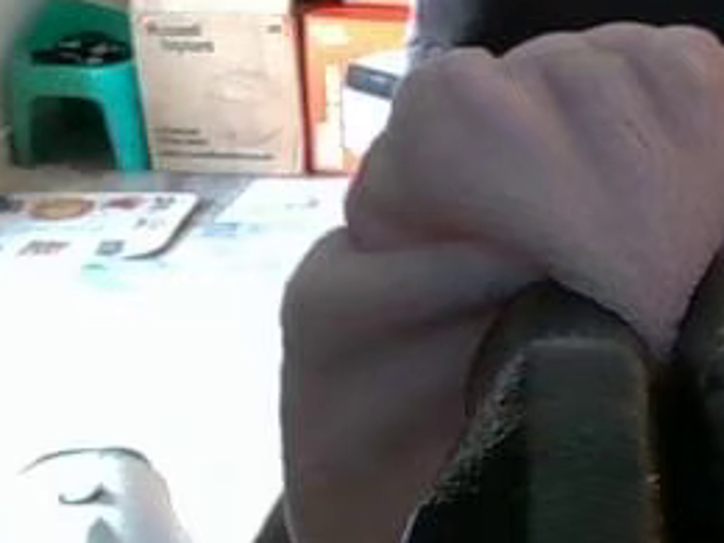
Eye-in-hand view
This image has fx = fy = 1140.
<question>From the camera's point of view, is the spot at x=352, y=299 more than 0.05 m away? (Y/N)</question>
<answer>Y</answer>
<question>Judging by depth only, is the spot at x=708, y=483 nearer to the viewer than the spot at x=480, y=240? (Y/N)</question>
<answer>Y</answer>
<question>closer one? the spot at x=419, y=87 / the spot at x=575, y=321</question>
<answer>the spot at x=575, y=321</answer>
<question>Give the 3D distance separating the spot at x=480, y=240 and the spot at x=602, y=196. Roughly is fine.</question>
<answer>approximately 0.01 m</answer>
